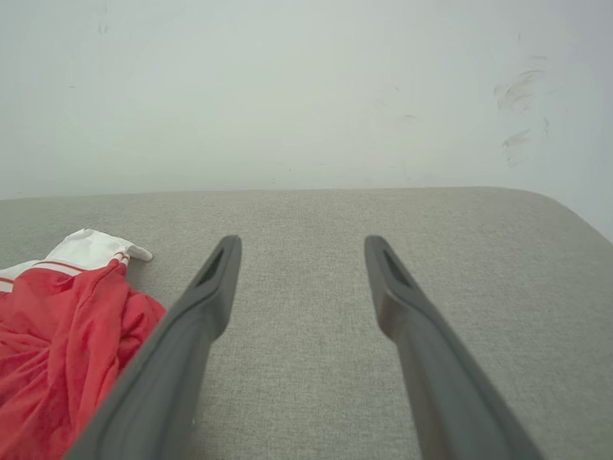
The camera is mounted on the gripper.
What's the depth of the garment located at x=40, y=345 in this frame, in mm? 199 millimeters
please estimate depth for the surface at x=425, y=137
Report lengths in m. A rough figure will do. 0.60 meters
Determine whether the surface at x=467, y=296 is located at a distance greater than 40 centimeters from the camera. No
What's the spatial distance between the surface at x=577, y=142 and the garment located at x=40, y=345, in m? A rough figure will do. 0.83 meters
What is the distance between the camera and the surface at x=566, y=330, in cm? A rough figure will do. 26 centimeters
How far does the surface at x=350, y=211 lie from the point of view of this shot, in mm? 426 millimeters
